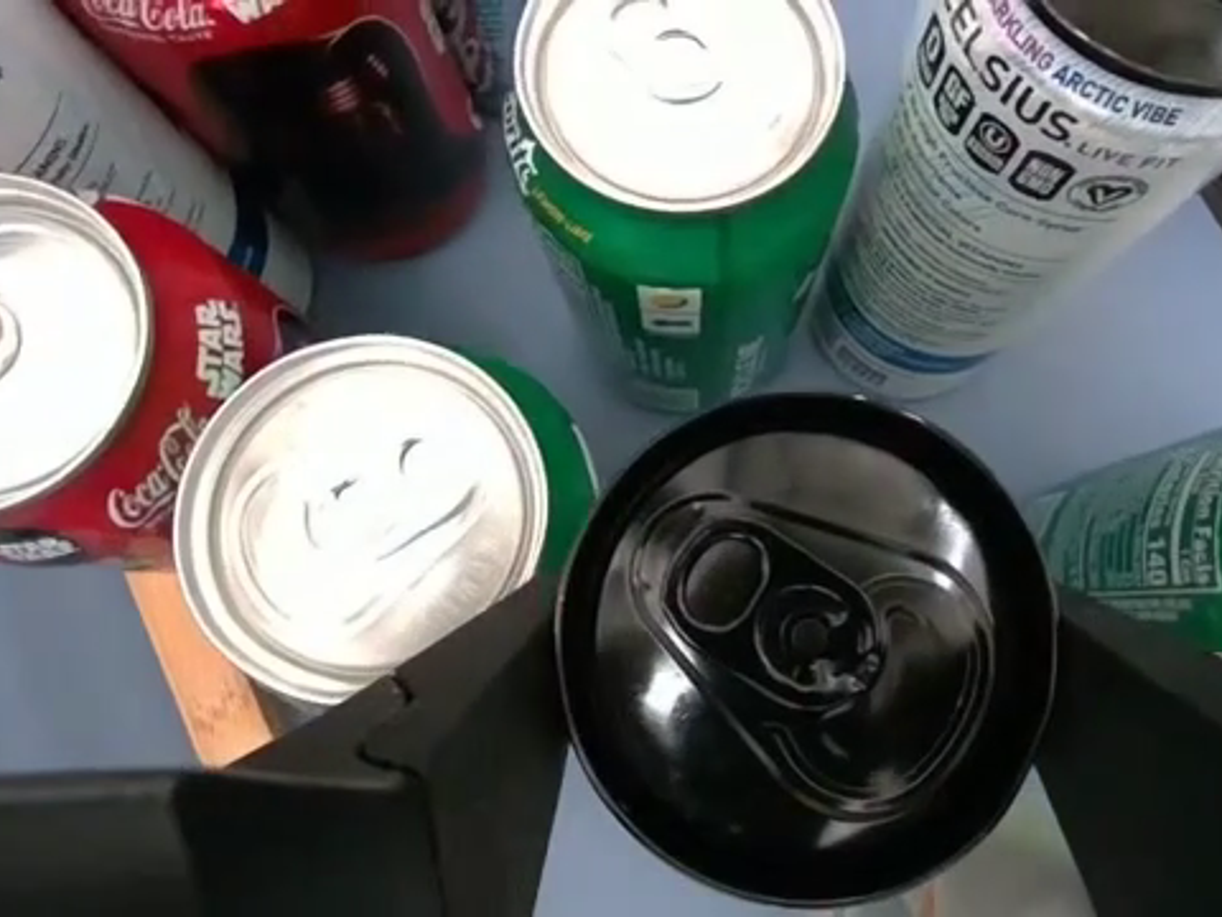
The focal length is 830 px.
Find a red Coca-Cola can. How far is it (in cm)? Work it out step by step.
Location: (85, 327)
Edge pixels: (95, 207), (95, 559)
Apparent size = 559 - 207 = 352 px
Real size ~ 5.6 cm
Depth = focal length * real size / apparent size = 830 * 5.6 / 352 = 13.2 cm
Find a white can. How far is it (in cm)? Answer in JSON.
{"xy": [16, 103], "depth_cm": 13.4}
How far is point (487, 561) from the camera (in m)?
0.121
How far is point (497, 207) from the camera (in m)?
0.254
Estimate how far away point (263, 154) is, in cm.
18.6
